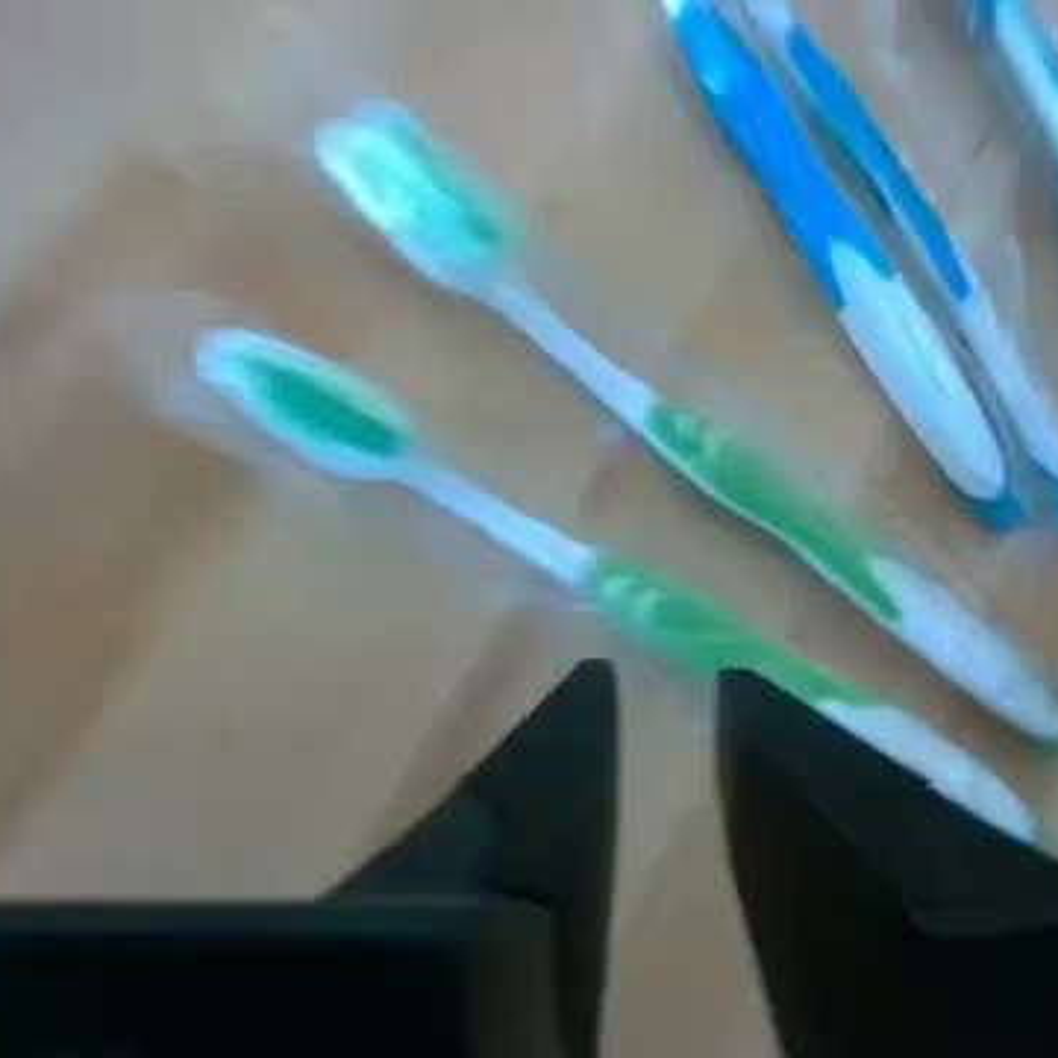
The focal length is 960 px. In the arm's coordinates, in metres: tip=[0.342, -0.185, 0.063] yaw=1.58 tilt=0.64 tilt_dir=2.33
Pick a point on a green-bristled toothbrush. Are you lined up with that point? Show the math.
Green-bristled toothbrush: at (412, 189)
Going straight down, the gripper lands at: (452, 670)
Gap right in the image ≈ -0.011 m
Gap up in the image ≈ 0.083 m
Image right, in the arm's axes = (cos(yaw), sin(yaw)) = (cos(1.58), sin(1.58)) = (-0.009, 1.000)
Image up, in the arm's axes = (-sin(yaw), cos(yaw)) = (-1.000, -0.009)
Move = gap right × image right + gap up × image up = -0.011 × (-0.009, 1.000) + 0.083 × (-1.000, -0.009) = (-0.083, -0.012) m
New position = tip + move = (0.342, -0.185) + (-0.083, -0.012) = (0.259, -0.197) m
Distance to move = √((-0.083)² + (-0.012)²) = 0.084 m
Lined up (within 0.02 m)? 0.084 ≥ 0.02, so no
